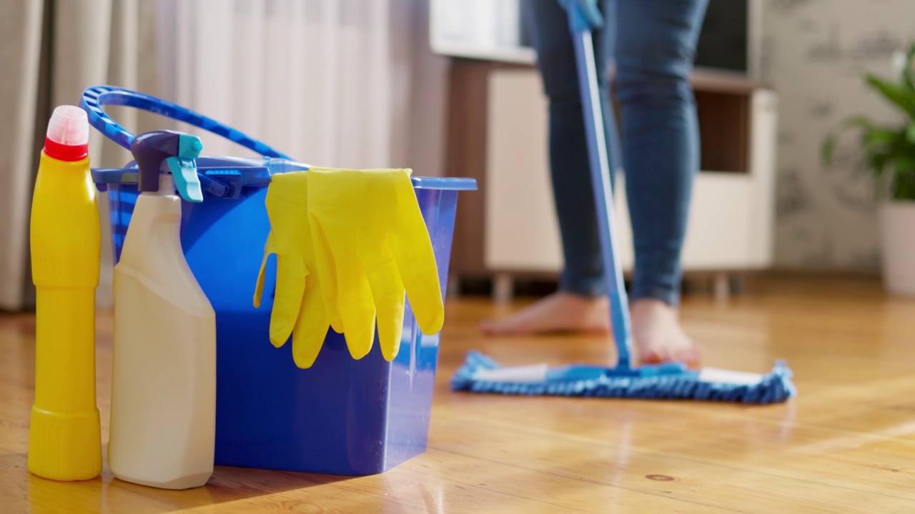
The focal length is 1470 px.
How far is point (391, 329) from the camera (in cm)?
116.9
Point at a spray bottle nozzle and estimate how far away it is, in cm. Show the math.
Location: (169, 161)
Edge pixels: (136, 136), (202, 193)
Size in pixels = √((202 − 136)² + (193 − 136)²) = 87 px
Physical size ≈ 6.7 cm
Depth = focal length × physical size / size in pixels = 1470 × 6.7 / 87 = 113.2 cm
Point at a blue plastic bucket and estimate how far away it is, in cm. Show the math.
Location: (269, 376)
Edge pixels: (101, 101), (392, 464)
Size in pixels = √((392 − 101)² + (464 − 101)²) = 465 px
Physical size ≈ 38.3 cm
Depth = focal length × physical size / size in pixels = 1470 × 38.3 / 465 = 121.1 cm
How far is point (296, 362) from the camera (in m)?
1.185
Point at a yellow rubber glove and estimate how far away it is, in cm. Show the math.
Location: (293, 270)
Edge pixels: (284, 173), (302, 367)
Size in pixels = √((302 − 284)² + (367 − 173)²) = 195 px
Physical size ≈ 15.6 cm
Depth = focal length × physical size / size in pixels = 1470 × 15.6 / 195 = 117.6 cm
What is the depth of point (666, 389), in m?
1.563
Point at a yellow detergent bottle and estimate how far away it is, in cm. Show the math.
Location: (64, 305)
Edge pixels: (64, 478), (67, 105)
Size in pixels = √((67 − 64)² + (478 − 105)²) = 373 px
Physical size ≈ 29.1 cm
Depth = focal length × physical size / size in pixels = 1470 × 29.1 / 373 = 114.7 cm
